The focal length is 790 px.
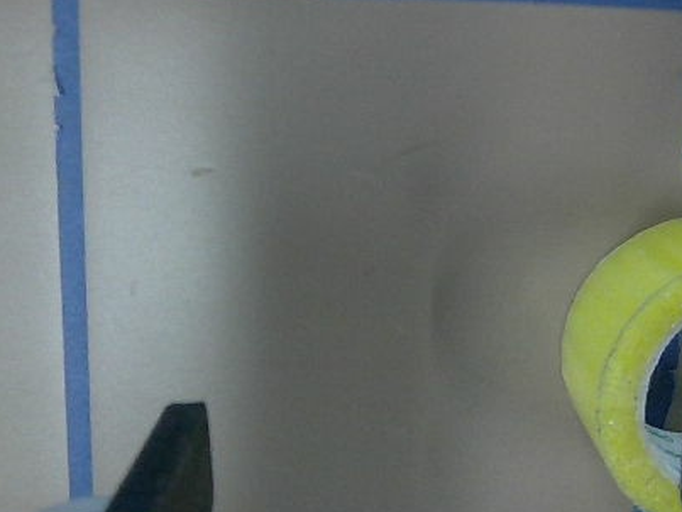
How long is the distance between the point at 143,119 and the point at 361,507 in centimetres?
18.4

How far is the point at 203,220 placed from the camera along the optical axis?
0.31 metres

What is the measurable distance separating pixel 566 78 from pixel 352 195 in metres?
0.09

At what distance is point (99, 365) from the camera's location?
329mm

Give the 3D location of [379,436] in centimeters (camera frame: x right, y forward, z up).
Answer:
(1.6, 33.2, -7.5)

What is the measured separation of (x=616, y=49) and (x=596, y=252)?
0.08 metres

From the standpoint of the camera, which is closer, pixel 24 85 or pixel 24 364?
pixel 24 85

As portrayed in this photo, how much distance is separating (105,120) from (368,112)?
9.9cm

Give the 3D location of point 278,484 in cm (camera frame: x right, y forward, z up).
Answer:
(-2.6, 33.9, -9.6)

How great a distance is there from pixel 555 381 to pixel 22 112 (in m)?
0.23

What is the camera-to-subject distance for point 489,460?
33.3cm

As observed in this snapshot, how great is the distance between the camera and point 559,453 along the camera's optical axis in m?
0.33

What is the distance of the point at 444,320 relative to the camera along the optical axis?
318 mm

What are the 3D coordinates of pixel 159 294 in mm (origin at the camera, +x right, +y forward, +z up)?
(-72, 319, -15)

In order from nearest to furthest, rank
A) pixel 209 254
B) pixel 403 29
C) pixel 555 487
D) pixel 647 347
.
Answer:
pixel 647 347 → pixel 403 29 → pixel 209 254 → pixel 555 487

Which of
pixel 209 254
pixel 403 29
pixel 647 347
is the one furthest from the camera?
pixel 209 254

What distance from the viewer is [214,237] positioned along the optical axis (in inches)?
12.29

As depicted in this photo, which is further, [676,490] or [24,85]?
[24,85]

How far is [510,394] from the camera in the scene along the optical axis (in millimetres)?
325

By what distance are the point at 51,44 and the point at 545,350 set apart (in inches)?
8.82

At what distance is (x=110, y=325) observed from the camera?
32.4 centimetres

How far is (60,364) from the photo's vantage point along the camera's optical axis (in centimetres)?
32.9

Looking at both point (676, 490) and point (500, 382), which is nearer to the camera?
point (676, 490)
